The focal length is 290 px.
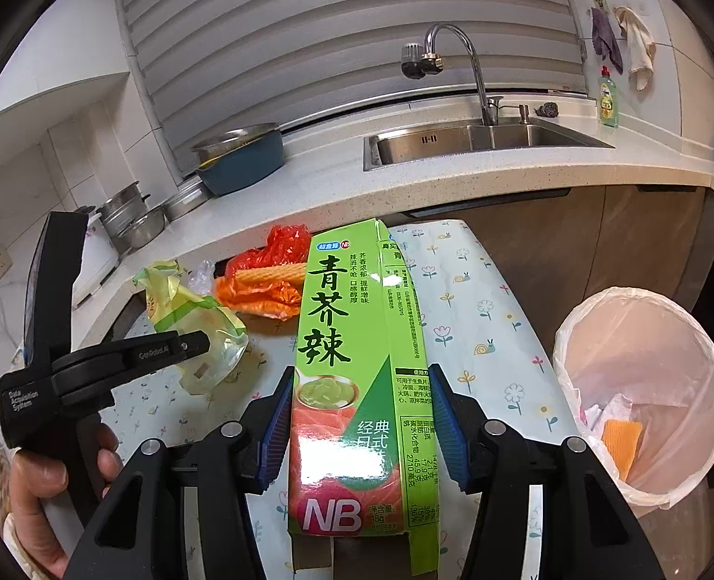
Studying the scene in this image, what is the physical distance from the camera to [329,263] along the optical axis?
5.77 inches

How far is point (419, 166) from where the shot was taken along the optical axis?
0.435 meters

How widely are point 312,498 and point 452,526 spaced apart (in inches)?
4.63

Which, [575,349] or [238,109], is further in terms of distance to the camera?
[238,109]

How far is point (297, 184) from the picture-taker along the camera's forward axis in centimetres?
54.3

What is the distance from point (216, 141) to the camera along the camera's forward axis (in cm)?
72.9

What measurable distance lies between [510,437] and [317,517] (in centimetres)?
6.6

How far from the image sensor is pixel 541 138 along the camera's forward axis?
0.640m

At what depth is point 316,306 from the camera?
0.129 metres

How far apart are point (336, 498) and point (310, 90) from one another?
3.359 ft

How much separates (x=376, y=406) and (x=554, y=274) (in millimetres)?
561

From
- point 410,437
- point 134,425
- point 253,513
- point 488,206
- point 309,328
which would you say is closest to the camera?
point 410,437

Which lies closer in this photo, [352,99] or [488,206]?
[488,206]

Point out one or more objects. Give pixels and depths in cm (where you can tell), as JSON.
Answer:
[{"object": "green box", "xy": [357, 362], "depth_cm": 11.0}, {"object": "bin", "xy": [641, 362]}]

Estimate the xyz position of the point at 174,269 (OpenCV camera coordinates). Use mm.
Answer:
(-158, -20, 215)

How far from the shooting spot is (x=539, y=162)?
0.361 m

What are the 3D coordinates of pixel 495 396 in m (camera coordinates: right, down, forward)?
(0.103, 0.079, 0.188)

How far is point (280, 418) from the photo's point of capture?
8.7 cm
